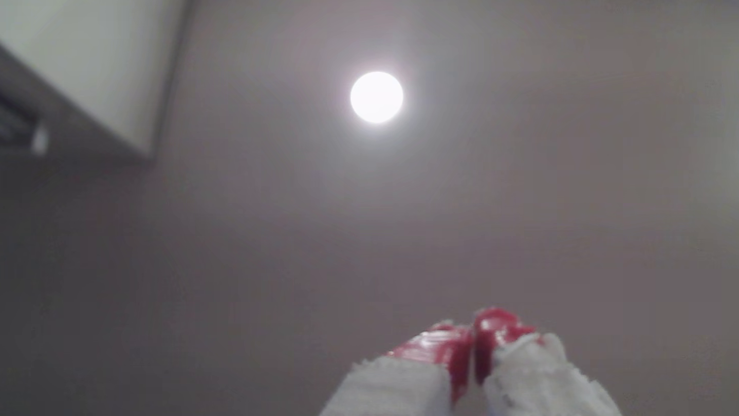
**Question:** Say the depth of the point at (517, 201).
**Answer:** 0.709 meters

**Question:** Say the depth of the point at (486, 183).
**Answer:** 0.714 meters

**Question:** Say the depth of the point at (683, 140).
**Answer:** 0.713 meters

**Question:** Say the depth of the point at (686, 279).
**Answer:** 0.680 meters

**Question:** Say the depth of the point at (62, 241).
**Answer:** 0.728 meters

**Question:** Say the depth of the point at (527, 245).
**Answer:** 0.699 meters

